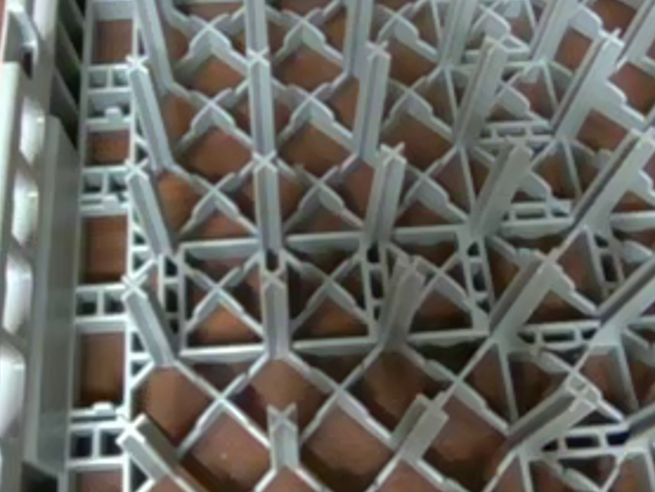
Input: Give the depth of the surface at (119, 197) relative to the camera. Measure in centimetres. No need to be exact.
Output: 39 cm
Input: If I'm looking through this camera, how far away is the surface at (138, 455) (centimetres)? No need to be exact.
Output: 31 cm
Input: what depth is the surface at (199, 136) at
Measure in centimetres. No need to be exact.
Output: 42 cm
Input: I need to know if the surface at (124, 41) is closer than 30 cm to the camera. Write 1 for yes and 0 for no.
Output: 0
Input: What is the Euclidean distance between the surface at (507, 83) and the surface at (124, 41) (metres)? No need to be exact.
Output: 0.22 m
